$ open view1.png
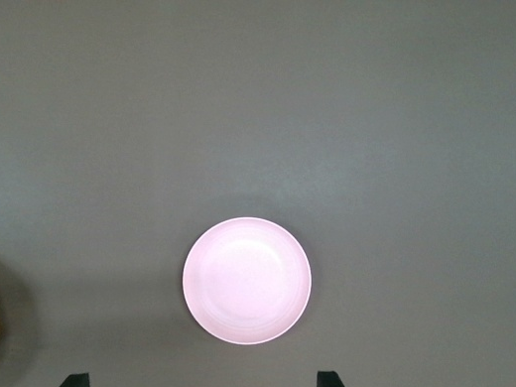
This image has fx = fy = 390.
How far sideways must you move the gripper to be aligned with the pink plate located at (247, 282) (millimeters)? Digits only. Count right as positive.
43
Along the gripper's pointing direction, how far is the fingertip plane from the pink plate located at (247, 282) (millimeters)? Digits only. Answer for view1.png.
434
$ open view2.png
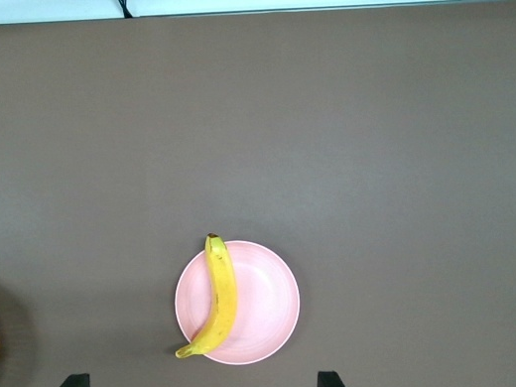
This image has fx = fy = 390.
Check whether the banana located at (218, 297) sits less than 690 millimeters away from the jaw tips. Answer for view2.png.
yes
